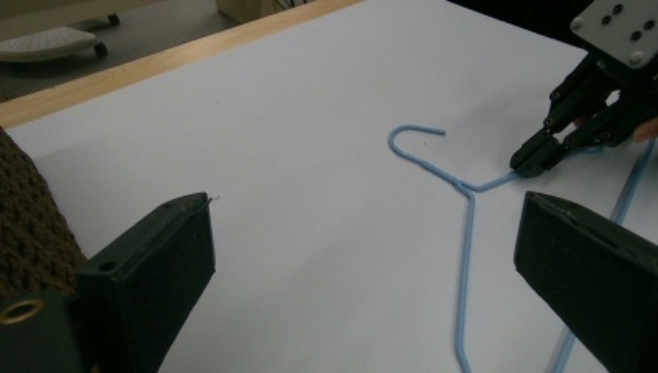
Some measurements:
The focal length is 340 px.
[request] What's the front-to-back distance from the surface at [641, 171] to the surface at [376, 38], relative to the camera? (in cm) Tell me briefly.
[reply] 16.6cm farther.
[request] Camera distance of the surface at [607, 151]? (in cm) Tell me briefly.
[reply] Approximately 32.4cm.
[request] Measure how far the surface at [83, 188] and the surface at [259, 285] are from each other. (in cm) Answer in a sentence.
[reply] They're about 18.0cm apart.
